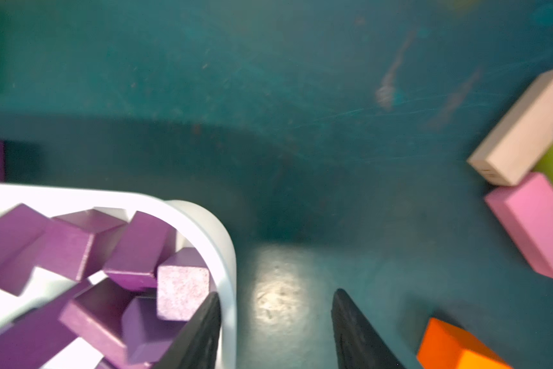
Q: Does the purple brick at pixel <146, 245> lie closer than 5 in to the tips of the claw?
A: Yes
